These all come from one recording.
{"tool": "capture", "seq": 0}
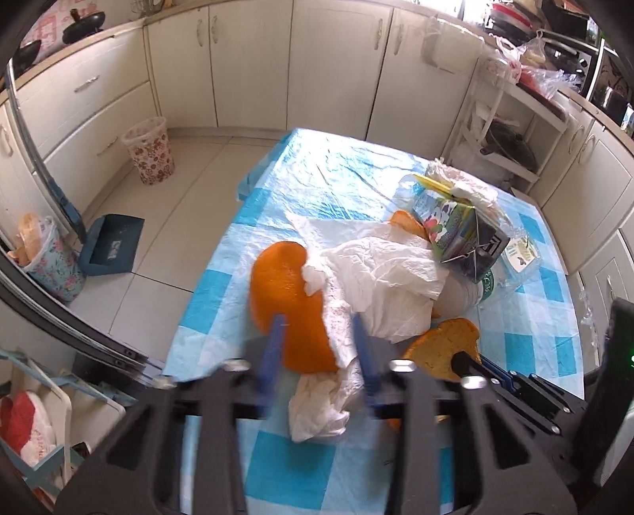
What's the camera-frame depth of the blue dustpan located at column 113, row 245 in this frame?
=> 674 mm
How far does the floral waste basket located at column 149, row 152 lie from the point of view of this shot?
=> 761 mm
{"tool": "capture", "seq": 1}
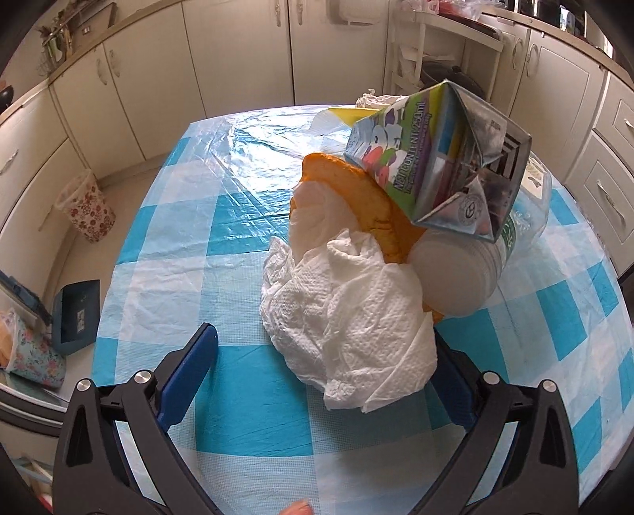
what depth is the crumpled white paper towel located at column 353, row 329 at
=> 77 mm
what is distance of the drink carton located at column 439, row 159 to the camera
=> 58 mm
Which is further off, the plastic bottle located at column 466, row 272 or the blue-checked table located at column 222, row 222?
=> the blue-checked table
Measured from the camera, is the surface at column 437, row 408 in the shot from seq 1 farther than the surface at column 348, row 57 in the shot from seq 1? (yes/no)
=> no
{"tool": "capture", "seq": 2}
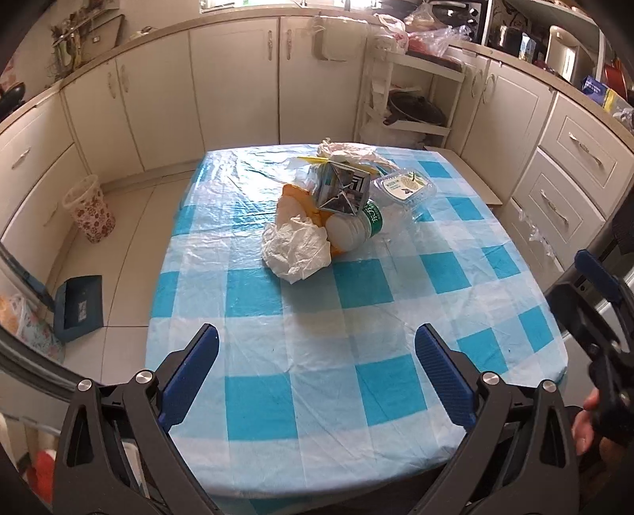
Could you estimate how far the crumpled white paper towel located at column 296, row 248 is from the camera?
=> 225 mm
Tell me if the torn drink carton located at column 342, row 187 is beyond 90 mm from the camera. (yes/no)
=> yes
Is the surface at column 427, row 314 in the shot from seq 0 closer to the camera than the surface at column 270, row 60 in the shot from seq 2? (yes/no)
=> yes
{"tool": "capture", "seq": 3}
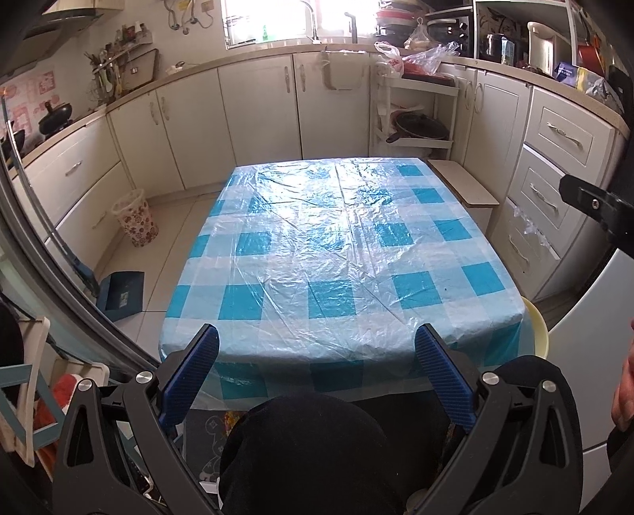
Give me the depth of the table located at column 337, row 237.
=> 376 mm
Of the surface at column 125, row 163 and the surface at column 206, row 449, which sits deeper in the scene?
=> the surface at column 125, row 163
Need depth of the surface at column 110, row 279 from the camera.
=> 822 mm
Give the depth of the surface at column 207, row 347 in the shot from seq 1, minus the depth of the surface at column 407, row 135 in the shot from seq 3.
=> -868 mm
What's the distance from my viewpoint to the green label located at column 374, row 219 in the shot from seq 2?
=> 240 mm
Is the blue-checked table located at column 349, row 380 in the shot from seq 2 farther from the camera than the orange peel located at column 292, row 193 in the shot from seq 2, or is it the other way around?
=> the orange peel
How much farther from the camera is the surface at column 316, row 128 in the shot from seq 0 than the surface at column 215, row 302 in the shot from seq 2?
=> 783 mm
